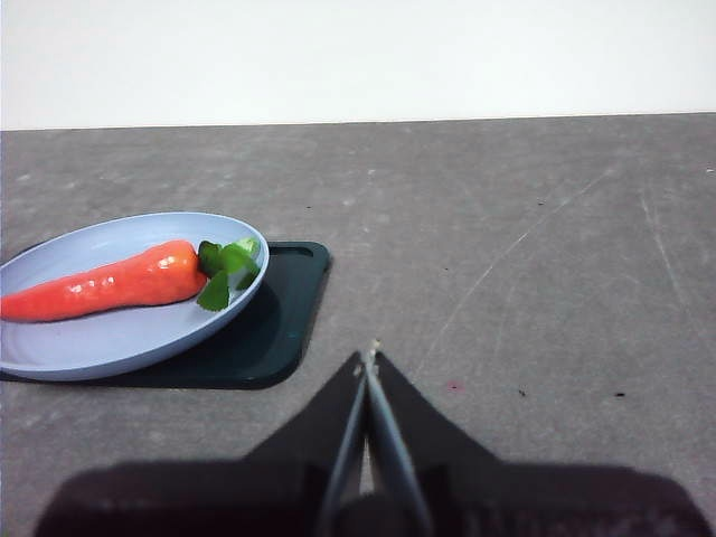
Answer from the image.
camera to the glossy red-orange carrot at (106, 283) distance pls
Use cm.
33.9 centimeters
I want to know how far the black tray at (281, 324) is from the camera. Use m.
0.337 meters
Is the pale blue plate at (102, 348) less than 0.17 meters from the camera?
nope
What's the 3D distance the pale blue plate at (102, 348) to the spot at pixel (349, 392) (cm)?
27.3 centimeters
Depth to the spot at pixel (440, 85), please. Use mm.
703 millimeters
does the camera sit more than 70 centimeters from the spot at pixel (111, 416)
nope
